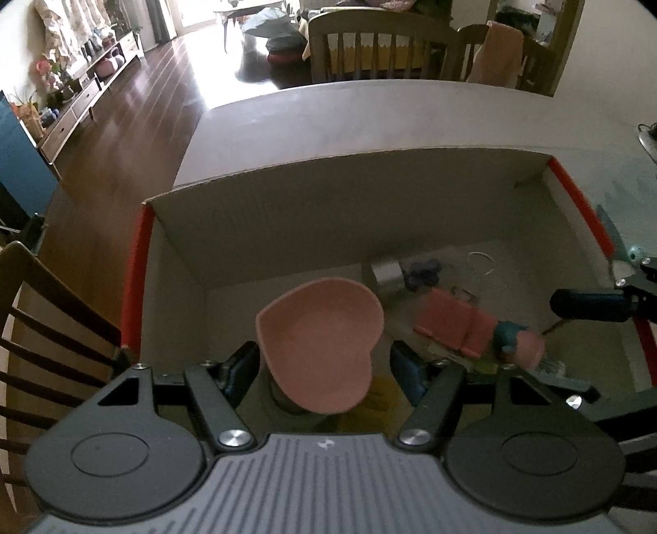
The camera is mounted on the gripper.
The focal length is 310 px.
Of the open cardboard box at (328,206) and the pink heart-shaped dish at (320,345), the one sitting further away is the open cardboard box.
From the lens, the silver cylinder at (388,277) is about 205 millimetres away.
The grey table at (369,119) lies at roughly 353 millimetres from the camera.
